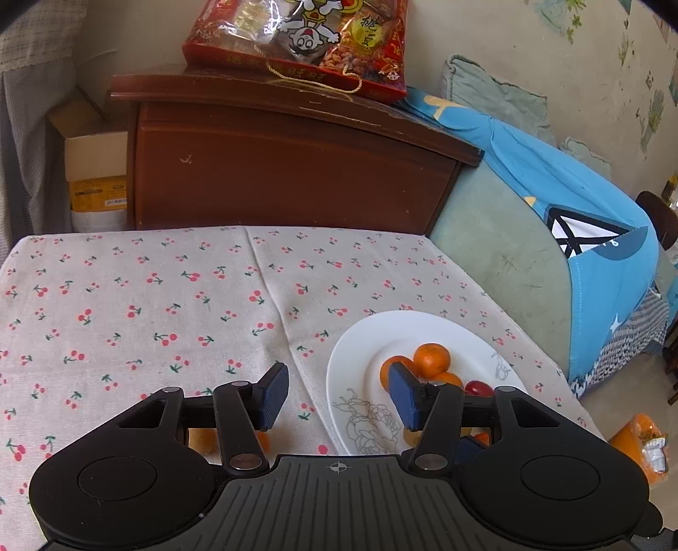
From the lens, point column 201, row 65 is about 386 millimetres away.
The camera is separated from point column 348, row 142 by 347 millimetres.
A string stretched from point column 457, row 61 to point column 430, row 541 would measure 765 millimetres.
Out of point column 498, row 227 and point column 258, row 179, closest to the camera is point column 258, row 179.
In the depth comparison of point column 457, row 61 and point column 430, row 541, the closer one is point column 430, row 541.
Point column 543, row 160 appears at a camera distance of 313 millimetres.
